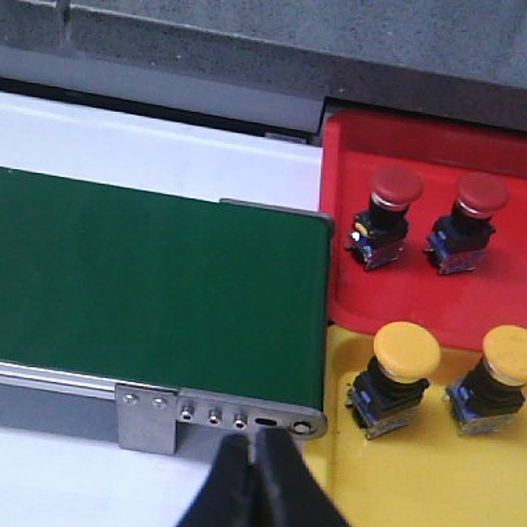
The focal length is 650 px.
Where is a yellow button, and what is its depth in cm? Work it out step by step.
Position in the image: (407, 351)
Endpoints: (374, 352), (439, 352)
Size in the image = 439 − 374 = 65 px
Real size ≈ 3.6 cm
Distance from the camera = focal length × real size / size in the image = 650 × 3.6 / 65 = 36.0 cm
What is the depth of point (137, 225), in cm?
41.3
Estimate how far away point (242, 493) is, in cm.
9.0
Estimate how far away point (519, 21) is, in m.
0.597
